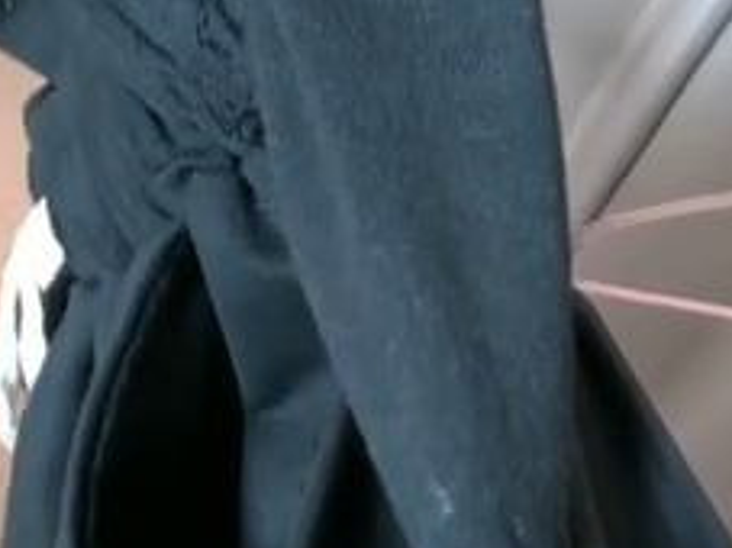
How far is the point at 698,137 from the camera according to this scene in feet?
3.09

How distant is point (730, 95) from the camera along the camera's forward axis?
2.930ft

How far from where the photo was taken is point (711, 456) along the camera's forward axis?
108.0 centimetres

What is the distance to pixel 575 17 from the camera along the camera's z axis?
1.06 m

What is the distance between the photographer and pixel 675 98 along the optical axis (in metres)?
0.94
